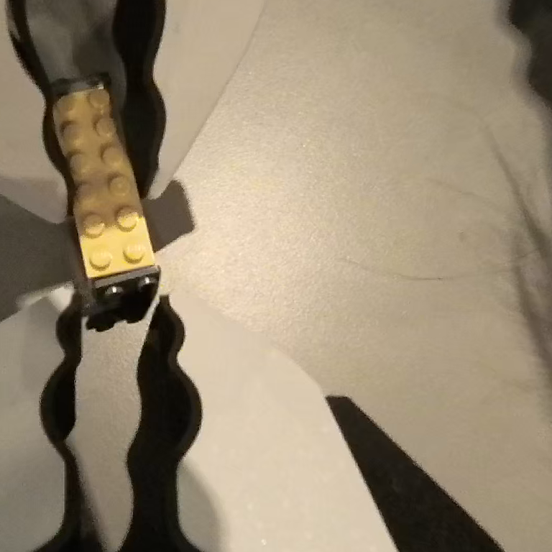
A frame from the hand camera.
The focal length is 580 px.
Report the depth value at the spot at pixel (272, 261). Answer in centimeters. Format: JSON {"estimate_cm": 15.8}
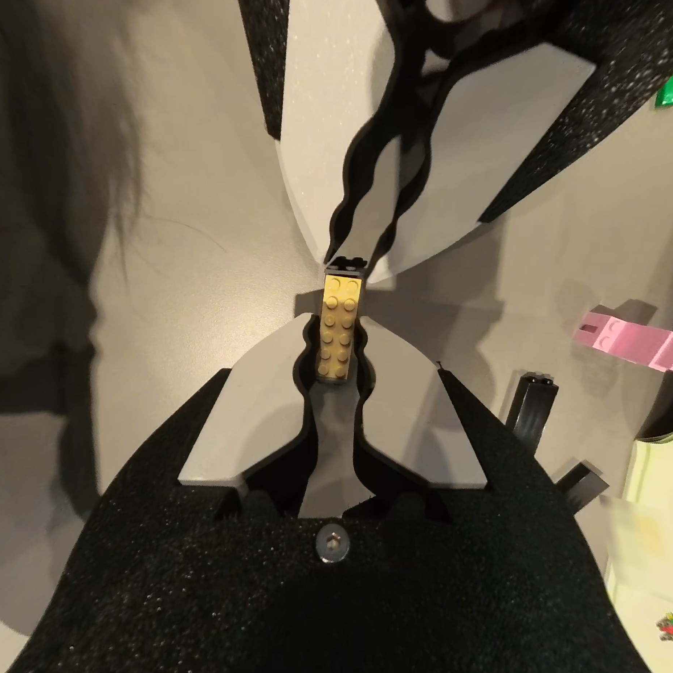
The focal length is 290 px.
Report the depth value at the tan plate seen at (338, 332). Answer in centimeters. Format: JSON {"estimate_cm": 13.7}
